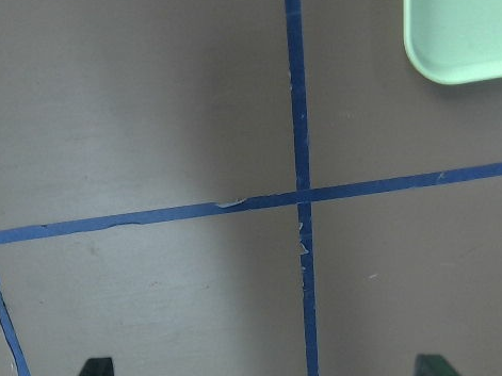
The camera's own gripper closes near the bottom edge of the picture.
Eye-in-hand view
- fingertips → the mint-green tray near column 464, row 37: 280 millimetres
